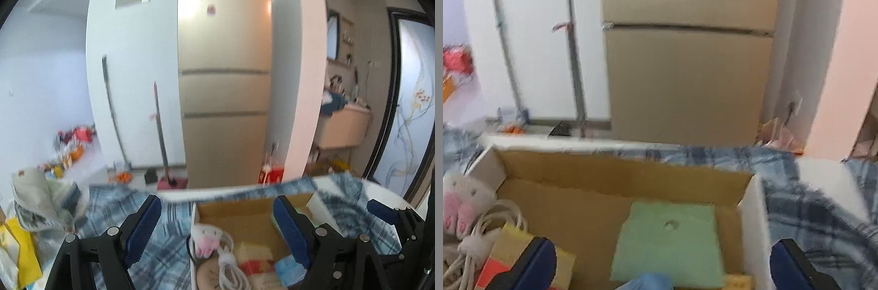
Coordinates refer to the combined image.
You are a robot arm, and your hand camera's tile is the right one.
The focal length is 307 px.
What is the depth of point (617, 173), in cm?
25.5
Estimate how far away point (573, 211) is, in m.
0.250
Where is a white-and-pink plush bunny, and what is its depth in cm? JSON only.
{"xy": [462, 206], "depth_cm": 18.5}
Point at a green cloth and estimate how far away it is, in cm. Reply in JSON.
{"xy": [669, 241], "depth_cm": 20.8}
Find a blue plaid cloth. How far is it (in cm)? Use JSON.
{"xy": [851, 224], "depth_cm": 19.8}
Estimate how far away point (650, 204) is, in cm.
25.5
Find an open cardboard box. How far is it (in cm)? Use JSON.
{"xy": [754, 224], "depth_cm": 21.1}
